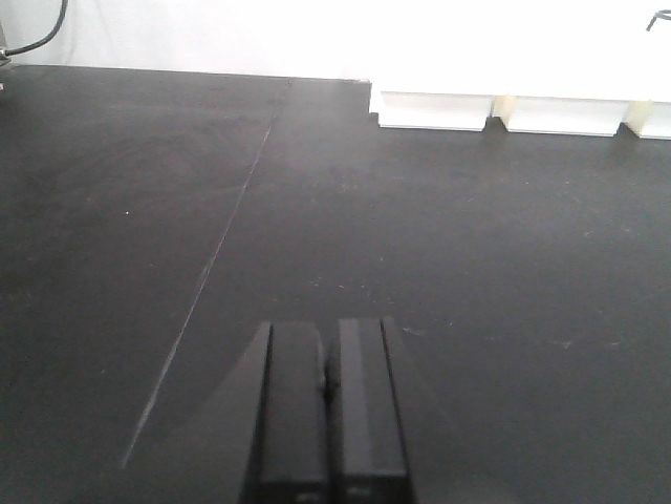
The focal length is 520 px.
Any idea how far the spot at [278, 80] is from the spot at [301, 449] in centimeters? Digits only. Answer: 77.5
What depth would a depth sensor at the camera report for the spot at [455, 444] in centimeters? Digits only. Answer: 7.4
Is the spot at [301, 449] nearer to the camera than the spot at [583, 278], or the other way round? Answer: spot at [301, 449]
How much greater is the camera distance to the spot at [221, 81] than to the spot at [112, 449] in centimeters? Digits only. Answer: 52.5
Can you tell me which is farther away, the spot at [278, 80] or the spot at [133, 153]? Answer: spot at [278, 80]
